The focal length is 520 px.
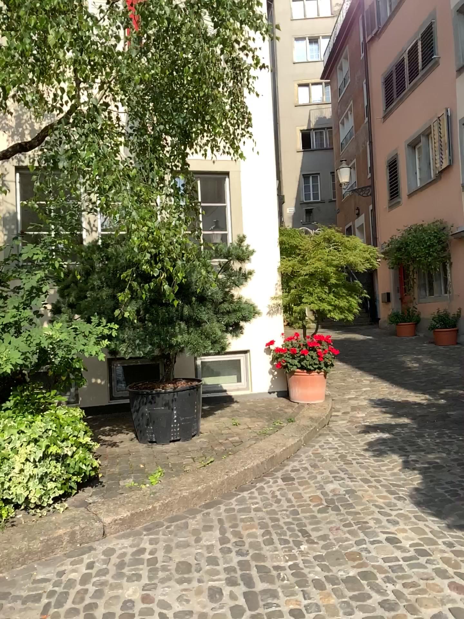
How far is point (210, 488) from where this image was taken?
12.4 ft

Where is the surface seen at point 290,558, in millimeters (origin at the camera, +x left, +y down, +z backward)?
(-308, 1352, -2783)

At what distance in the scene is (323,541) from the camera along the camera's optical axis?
295cm

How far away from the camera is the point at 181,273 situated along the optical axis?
3.83 metres

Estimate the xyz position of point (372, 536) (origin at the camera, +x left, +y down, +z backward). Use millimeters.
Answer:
(-802, 1320, -2975)

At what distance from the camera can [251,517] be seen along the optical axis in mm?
3344

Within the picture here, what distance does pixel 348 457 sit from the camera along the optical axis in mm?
4465

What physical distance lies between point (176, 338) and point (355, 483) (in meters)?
1.89

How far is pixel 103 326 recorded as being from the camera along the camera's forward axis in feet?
13.7

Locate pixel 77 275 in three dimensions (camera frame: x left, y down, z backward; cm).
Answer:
(133, -27, -443)

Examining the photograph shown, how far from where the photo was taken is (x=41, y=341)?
367 centimetres

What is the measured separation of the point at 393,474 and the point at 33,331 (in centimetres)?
293

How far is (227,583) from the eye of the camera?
2576 mm

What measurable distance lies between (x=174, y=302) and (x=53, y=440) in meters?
1.58

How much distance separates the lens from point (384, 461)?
14.1ft
